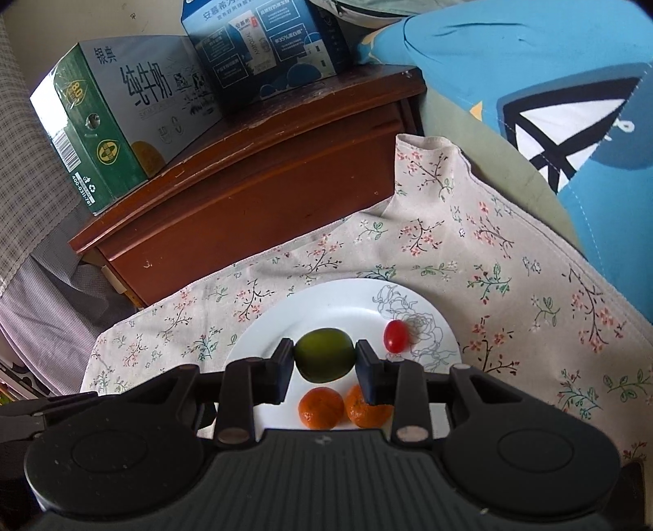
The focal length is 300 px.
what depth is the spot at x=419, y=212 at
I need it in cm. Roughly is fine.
About 34 centimeters

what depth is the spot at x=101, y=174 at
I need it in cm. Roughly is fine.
About 27 centimeters

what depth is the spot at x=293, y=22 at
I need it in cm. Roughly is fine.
About 35 centimeters

